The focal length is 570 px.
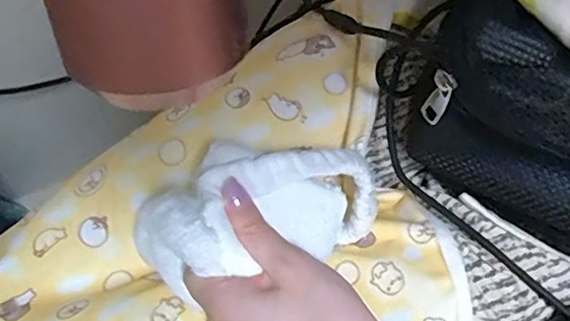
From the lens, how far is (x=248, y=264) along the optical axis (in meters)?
0.283

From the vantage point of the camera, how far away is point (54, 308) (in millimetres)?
363

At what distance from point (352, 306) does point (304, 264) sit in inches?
1.17

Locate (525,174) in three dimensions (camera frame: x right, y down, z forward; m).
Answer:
(0.134, 0.008, 0.311)

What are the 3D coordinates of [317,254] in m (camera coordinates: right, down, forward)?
(0.018, 0.052, 0.314)

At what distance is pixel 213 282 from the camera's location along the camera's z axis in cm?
27.8

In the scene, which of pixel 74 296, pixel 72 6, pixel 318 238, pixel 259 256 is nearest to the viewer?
pixel 72 6

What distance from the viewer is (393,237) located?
1.137 ft

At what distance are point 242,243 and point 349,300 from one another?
0.060m

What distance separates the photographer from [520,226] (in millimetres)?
328

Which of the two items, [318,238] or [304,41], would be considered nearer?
[318,238]

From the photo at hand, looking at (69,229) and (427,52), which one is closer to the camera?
(427,52)

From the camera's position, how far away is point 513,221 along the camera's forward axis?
33.1cm

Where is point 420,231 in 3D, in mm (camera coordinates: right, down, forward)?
(82, 43, 340)

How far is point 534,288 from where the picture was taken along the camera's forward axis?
12.53 inches

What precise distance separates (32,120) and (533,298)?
0.672m

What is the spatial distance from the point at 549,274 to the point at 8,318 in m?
0.324

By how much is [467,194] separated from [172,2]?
0.715 ft

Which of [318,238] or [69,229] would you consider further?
[69,229]

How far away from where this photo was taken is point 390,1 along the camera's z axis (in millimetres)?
391

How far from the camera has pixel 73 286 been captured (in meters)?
0.376

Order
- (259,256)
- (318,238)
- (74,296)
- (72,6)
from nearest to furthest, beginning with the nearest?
1. (72,6)
2. (259,256)
3. (318,238)
4. (74,296)

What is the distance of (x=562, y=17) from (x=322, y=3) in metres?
0.211
